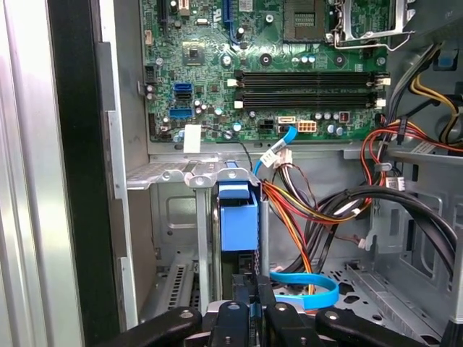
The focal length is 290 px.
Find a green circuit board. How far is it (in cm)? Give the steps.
Position in the image: (200, 32)
Edges: (145, 71), (385, 68)
Apparent size = √((385 - 145)² + (71 - 68)²) = 240 px
Physical size ≈ 24.6 cm
Distance from the camera = focal length · physical size / apparent size = 290 · 24.6 / 240 = 29.7 cm
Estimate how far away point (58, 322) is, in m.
0.151
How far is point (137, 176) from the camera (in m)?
0.187
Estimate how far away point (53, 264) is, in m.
0.145
